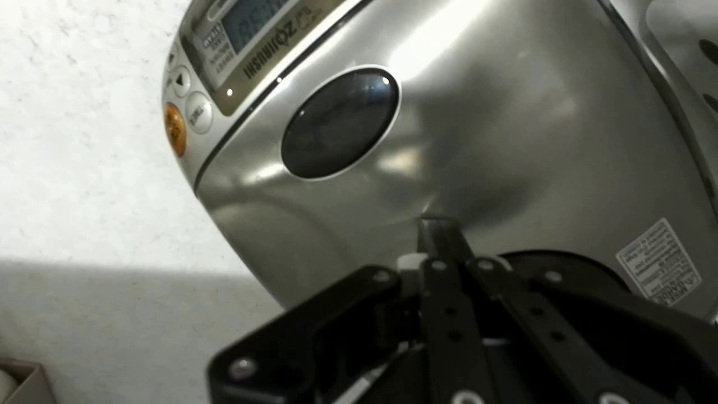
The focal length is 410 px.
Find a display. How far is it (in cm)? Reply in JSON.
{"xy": [252, 25], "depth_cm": 18.0}
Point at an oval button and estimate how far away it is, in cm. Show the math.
Position in the image: (339, 123)
Opposite edges: (291, 172), (388, 74)
Apparent span = √((388 - 291)² + (172 - 74)²) = 138 px
Real span ≈ 5.8 cm
Depth = focal length · real span / apparent span = 410 · 5.8 / 138 = 17.2 cm
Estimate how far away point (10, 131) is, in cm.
40.6
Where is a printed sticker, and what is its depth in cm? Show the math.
Position in the image: (659, 260)
Opposite edges: (635, 284), (685, 249)
Apparent span = √((685 - 635)² + (284 - 249)²) = 61 px
Real span ≈ 2.6 cm
Depth = focal length · real span / apparent span = 410 · 2.6 / 61 = 17.5 cm
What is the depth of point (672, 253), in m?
0.181
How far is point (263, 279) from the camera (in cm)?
22.1
